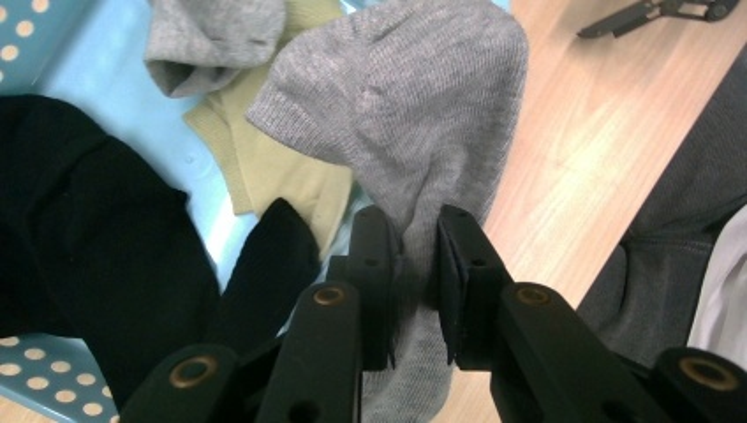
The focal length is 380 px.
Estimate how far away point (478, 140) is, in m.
0.110
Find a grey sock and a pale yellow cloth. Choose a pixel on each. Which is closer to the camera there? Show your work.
Grey sock: pixel (221, 29), depth ≈ 20.0 cm
Pale yellow cloth: pixel (270, 171), depth ≈ 22.9 cm
Compare the depths: 20.0 < 22.9
Closer: grey sock
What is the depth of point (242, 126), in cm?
22.1
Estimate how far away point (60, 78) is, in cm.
21.9
